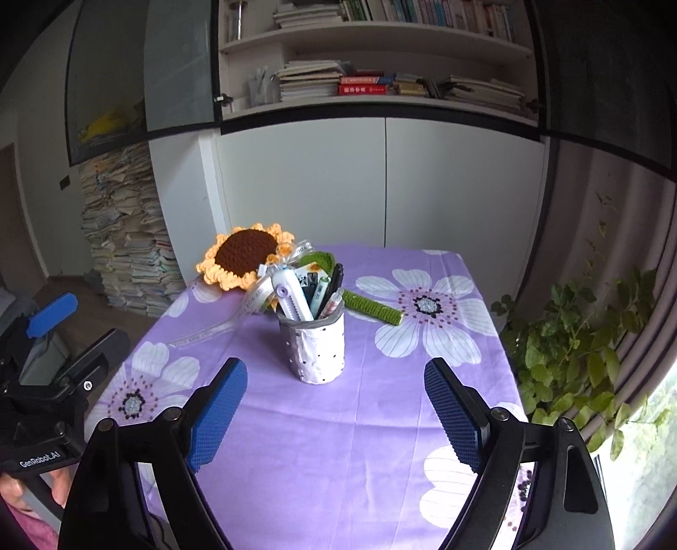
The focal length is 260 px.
How far does pixel 211,420 lie from the point of view of this shot?
[a] 4.5cm [b] 1.7cm [c] 2.7cm [d] 7.4cm
[d] 7.4cm
Checking: how far is pixel 391,317 from pixel 361,359?
[a] 2.8cm [b] 8.2cm [c] 1.6cm [d] 4.8cm
[b] 8.2cm
Distance from pixel 211,420 to pixel 246,432?
[a] 30.5cm [b] 20.9cm
[b] 20.9cm
How much farther from the camera is pixel 361,359 than pixel 246,432?
[a] 8.7cm [b] 12.4cm
[a] 8.7cm
From where this photo was taken, how far away is pixel 173,142?
[a] 124.5cm [b] 42.4cm [c] 60.7cm [d] 86.9cm
[c] 60.7cm
Along the viewing direction, how far away is pixel 391,317?
[a] 37.3cm [b] 24.9cm
[a] 37.3cm
What's the z-distance of pixel 517,112 from the camera?
[a] 34.5cm [b] 55.9cm
[b] 55.9cm
Is pixel 544,407 nearer than 24cm to the camera or not?
[a] Yes [b] No
[b] No
